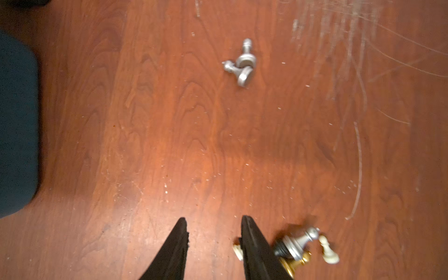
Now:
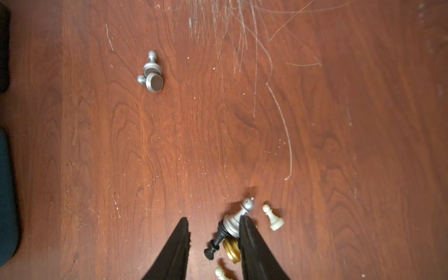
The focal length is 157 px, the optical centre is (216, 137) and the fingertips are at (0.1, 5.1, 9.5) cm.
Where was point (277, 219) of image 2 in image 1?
[334, 254]
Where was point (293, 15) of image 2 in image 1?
[399, 65]
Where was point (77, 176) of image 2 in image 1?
[125, 142]
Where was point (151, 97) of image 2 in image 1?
[231, 88]
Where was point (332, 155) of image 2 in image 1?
[393, 210]
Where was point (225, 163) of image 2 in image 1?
[294, 185]
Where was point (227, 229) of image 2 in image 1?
[289, 249]
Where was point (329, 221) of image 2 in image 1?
[372, 267]
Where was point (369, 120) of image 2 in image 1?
[433, 192]
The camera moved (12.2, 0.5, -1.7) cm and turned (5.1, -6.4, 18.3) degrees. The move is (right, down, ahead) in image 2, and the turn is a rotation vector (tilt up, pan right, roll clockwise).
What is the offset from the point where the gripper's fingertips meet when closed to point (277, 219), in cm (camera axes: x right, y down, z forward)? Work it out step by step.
In image 1: (334, 254)
Lens distortion: small
With the camera's turn undone = (334, 254) rotated by (-5.1, 6.4, -18.3) degrees = (414, 237)
Shift in x = 414 - 277 = 137 px
Pixels from centre = 414 - 216 = 198 px
Depth = (focal length * move right - pixels from centre * move ahead) / shift = (157 * 12.2 - 198 * (-1.7)) / 137 = (1915.4 - (-336.6)) / 137 = 2252 / 137 = 16.4 cm
Right of the camera: about 6.4 cm
Down from the camera: about 8.0 cm
From the fingertips = (right, down, depth) - fingertips = (6.4, 8.0, 16.4) - (0.1, 5.1, 9.5) = (6.3, 2.9, 6.9) cm
If I closed now, would that point be between the fingertips? no
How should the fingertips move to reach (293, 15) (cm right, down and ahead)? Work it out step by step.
In image 1: (399, 65)
Lens distortion: small
With the camera's turn undone = (399, 65) rotated by (-5.1, 6.4, -18.3) degrees = (399, 13)
Shift in x = 399 - 293 = 106 px
Pixels from centre = 399 - 216 = 183 px
Depth = (focal length * move right - pixels from centre * move ahead) / shift = (157 * 12.2 - 183 * (-1.7)) / 106 = (1915.4 - (-311.1)) / 106 = 2226.5 / 106 = 21.0 cm
Right of the camera: about 10.3 cm
Down from the camera: about -15.3 cm
From the fingertips = (right, down, depth) - fingertips = (10.3, -15.3, 21.0) - (0.1, 5.1, 9.5) = (10.2, -20.4, 11.5) cm
If I closed now, would that point be between the fingertips? no
